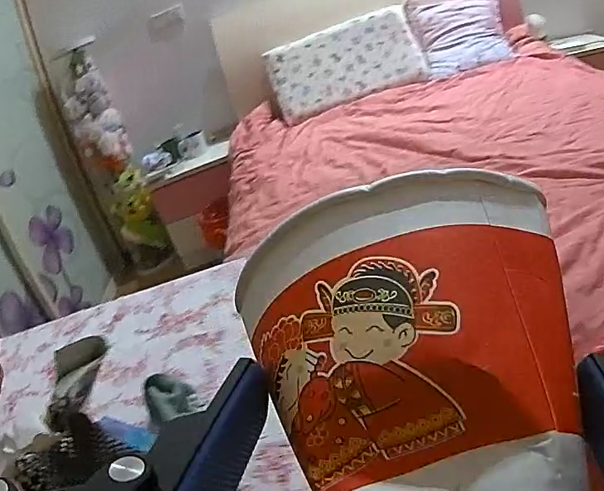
**Any idea how far the spot at x=304, y=145 is from the spot at x=480, y=229 (cm)? Tell me briefly.**
My estimate is 173.2cm.

**How far apart, point to point, are the spot at x=63, y=446 and the spot at x=74, y=219 (cm)? Tell me briefly.**
The distance is about 216.5cm.

**What's the distance from my viewpoint to the spot at x=349, y=254 (cm)? Tell me briefly.**
Depth: 11.3cm.

**Which is further into the scene, the spot at x=454, y=210 or the spot at x=47, y=231? Tell me briefly.**
The spot at x=47, y=231, it's more distant.

